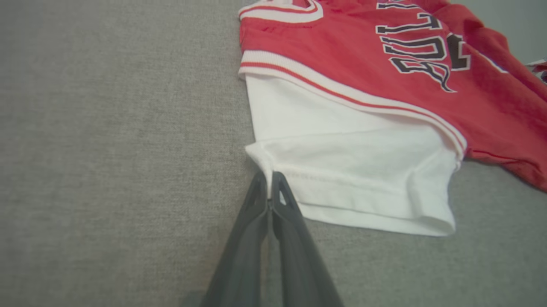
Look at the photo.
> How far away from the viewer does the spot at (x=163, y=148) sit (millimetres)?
102 millimetres
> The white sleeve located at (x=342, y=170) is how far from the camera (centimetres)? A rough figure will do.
12 centimetres
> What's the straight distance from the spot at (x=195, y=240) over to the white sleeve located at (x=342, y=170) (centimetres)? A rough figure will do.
8 centimetres
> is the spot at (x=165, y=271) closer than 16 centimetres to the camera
yes
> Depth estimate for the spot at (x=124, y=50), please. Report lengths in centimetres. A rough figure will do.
13 centimetres
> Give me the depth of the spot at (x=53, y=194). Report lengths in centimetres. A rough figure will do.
8 centimetres
